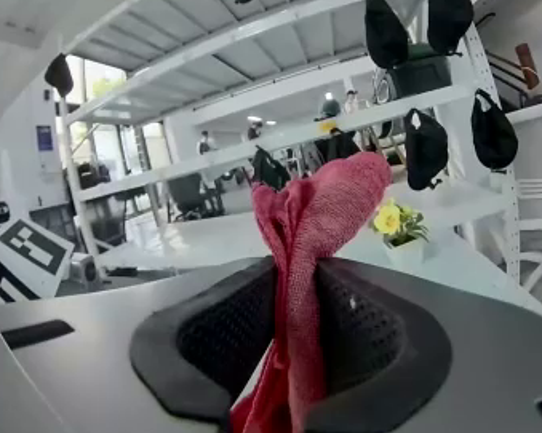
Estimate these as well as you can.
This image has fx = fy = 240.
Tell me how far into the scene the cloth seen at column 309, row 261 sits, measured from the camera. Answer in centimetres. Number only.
10.9
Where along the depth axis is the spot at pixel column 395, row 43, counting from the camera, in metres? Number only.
0.532
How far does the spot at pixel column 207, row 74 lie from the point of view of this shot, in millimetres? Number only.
1047
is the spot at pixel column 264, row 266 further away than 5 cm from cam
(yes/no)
Yes
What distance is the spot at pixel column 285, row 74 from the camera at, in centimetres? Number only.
126.9
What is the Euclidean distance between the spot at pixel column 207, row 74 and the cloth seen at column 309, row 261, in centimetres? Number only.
122.5
